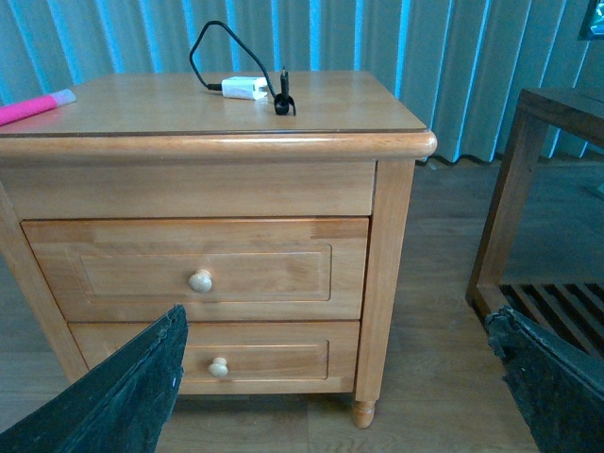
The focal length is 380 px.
- Pushing the drawer @ (109,271) leftward: does that bring it nearer the image centre?
- No.
- If I nudge the pink marker @ (13,112) away from the round knob @ (200,282), which way does it travel in the photo, right or left?
- Left.
- After a horizontal flip of the picture, would the round knob @ (200,282) sit further to the left or right than the pink marker @ (13,112)?
- Left.
- Sweeping upward from the bottom border of the picture, would the pink marker @ (13,112) be reached after the round knob @ (200,282)?
- Yes.
